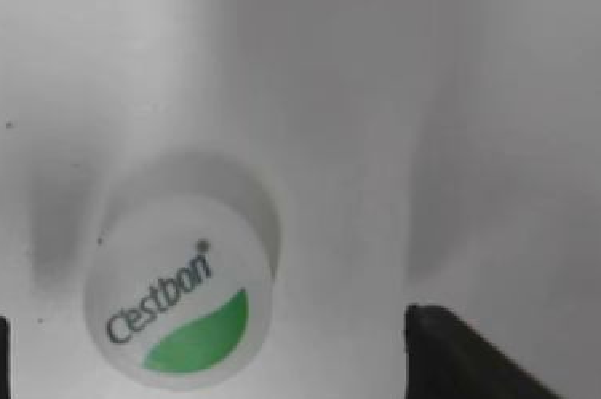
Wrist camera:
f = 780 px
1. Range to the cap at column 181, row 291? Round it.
Approximately 12 cm
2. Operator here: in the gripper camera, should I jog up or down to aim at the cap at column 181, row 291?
Up
